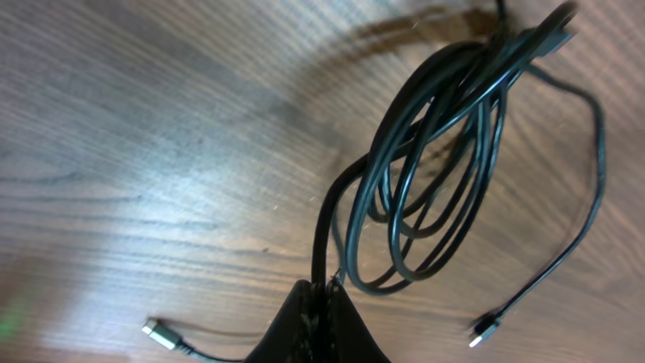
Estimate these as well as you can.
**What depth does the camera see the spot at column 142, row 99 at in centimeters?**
15.9

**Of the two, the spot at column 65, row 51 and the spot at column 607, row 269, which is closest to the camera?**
spot at column 65, row 51

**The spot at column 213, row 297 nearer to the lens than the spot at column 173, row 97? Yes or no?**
no

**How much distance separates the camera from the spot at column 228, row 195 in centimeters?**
20.0

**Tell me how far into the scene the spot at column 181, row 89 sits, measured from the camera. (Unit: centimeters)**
16.0

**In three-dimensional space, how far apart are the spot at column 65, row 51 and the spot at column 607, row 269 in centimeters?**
49.1

